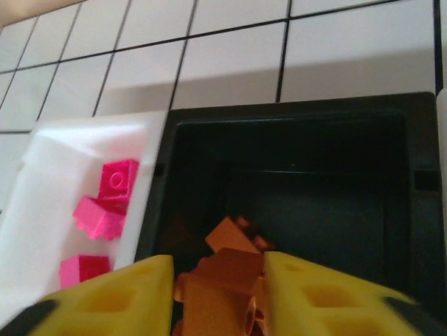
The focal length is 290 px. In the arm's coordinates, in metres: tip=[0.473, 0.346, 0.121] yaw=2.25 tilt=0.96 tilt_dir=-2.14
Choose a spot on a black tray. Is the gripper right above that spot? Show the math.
Black tray: pixel (284, 107)
Going straight down, the gripper lands at: (287, 280)
Offset right in the image ≈ 0.025 m
Offset up in the image ≈ 0.069 m
Image right, in the arm's axes = (cos(yaw), sin(yaw)) = (cos(2.25), sin(2.25)) = (-0.628, 0.778)
Image up, in the arm's axes = (-sin(yaw), cos(yaw)) = (-0.778, -0.628)
Move = offset right · image right + offset up · image up = 0.025 · (-0.628, 0.778) + 0.069 · (-0.778, -0.628) = (-0.069, -0.024) m
Target = tip + move = (0.473, 0.346) + (-0.069, -0.024) = (0.404, 0.322) m
Length of the move = √((-0.069)² + (-0.024)²) = 0.073 m
Lined up (within 0.02 m)? 0.073 ≥ 0.02, so no
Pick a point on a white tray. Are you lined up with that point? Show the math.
White tray: pixel (49, 167)
Going straight down, the gripper lands at: (287, 280)
Offset right in the image ≈ -0.152 m
Offset up in the image ≈ 0.080 m
Image right, in the arm's axes = (cos(yaw), sin(yaw)) = (cos(2.25), sin(2.25)) = (-0.628, 0.778)
Image up, in the arm's axes = (-sin(yaw), cos(yaw)) = (-0.778, -0.628)
Move = offset right · image right + offset up · image up = -0.152 · (-0.628, 0.778) + 0.080 · (-0.778, -0.628) = (0.033, -0.168) m
Target = tip + move = (0.473, 0.346) + (0.033, -0.168) = (0.506, 0.178) m
Length of the move = √(0.033² + (-0.168)²) = 0.171 m
Lined up (within 0.02 m)? 0.171 ≥ 0.02, so no
